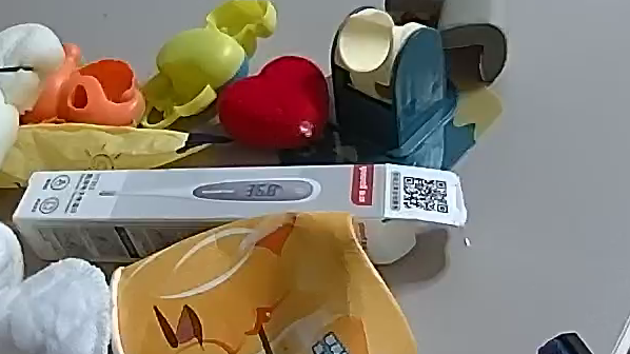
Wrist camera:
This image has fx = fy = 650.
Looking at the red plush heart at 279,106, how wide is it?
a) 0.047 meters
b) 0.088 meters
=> a
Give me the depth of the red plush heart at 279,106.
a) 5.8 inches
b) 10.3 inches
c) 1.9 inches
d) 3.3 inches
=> b
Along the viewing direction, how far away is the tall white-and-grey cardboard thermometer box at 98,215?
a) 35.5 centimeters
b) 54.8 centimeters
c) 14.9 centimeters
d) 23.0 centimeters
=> d
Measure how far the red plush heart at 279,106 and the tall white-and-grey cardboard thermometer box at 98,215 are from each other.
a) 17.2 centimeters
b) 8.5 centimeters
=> b
